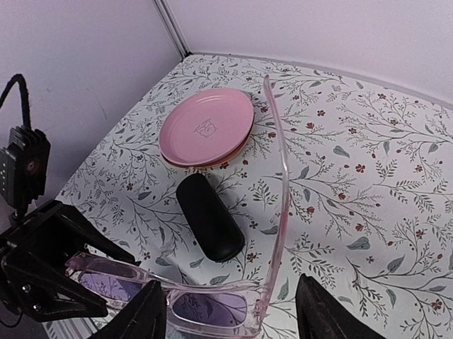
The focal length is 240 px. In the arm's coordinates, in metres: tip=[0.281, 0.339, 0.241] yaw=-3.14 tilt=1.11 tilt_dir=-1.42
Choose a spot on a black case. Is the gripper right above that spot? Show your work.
Black case: at (217, 233)
Spot straight below the gripper: (282, 310)
Error right in the picture ≈ -0.076 m
Error up in the picture ≈ 0.110 m
Picture right, in the arm's axes = (cos(yaw), sin(yaw)) = (cos(-3.14), sin(-3.14)) = (-1.000, -0.002)
Picture up, in the arm's axes = (-sin(yaw), cos(yaw)) = (0.002, -1.000)
Move = error right × picture right + error up × picture up = -0.076 × (-1.000, -0.002) + 0.110 × (0.002, -1.000) = (0.076, -0.110) m
New position = tip + move = (0.281, 0.339) + (0.076, -0.110) = (0.357, 0.229) m
Length of the move = √(0.076² + (-0.110)²) = 0.134 m
Lined up (within 0.02 m)? 0.134 ≥ 0.02, so no
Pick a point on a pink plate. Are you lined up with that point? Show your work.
Pink plate: at (209, 123)
Spot straight below the gripper: (282, 310)
Error right in the picture ≈ -0.098 m
Error up in the picture ≈ 0.346 m
Picture right, in the arm's axes = (cos(yaw), sin(yaw)) = (cos(-3.14), sin(-3.14)) = (-1.000, -0.002)
Picture up, in the arm's axes = (-sin(yaw), cos(yaw)) = (0.002, -1.000)
Move = error right × picture right + error up × picture up = -0.098 × (-1.000, -0.002) + 0.346 × (0.002, -1.000) = (0.099, -0.346) m
New position = tip + move = (0.281, 0.339) + (0.099, -0.346) = (0.380, -0.007) m
Length of the move = √(0.099² + (-0.346)²) = 0.360 m
Lined up (within 0.02 m)? 0.360 ≥ 0.02, so no
